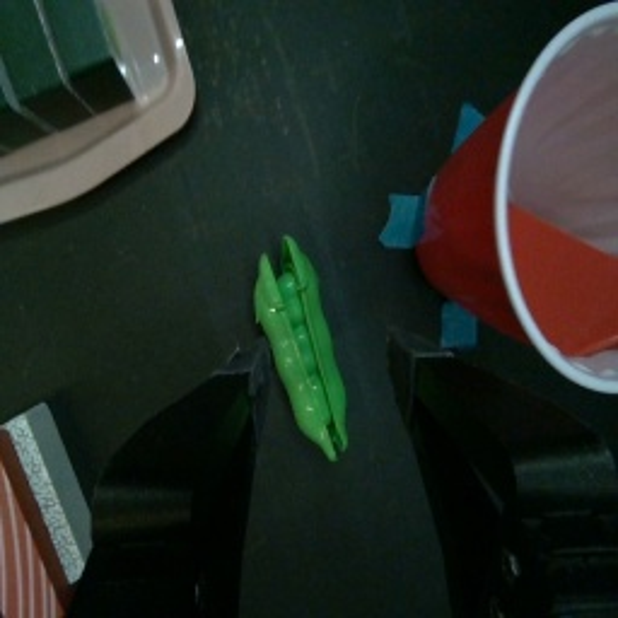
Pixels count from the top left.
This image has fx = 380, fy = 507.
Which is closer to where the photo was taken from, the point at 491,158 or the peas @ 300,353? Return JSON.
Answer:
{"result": "point at 491,158"}
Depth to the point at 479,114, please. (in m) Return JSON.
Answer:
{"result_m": 0.240}
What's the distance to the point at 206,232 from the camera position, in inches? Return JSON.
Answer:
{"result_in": 8.6}
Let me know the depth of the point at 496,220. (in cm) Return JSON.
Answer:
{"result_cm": 12.5}
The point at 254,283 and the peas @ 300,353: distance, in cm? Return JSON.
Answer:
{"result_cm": 4.4}
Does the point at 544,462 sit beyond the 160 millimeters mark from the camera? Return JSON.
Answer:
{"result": false}
